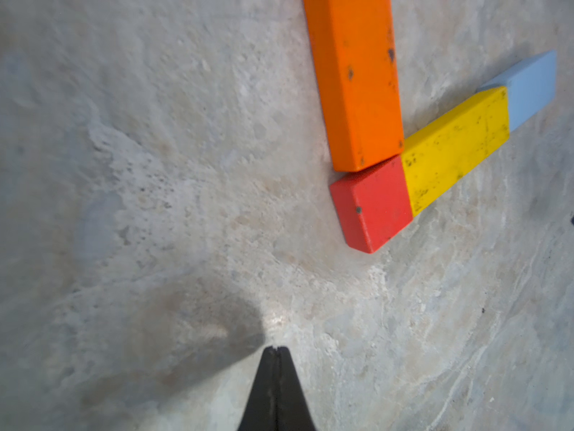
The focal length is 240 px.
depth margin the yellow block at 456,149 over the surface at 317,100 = 1.0 inches
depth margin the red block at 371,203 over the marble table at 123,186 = 1.2 inches
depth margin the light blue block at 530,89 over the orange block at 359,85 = 2.5 inches
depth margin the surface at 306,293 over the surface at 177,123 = 1.4 inches
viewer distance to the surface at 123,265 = 2.9 inches
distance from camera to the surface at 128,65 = 2.7 inches
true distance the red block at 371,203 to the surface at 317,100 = 1.8 inches
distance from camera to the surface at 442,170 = 4.8 inches
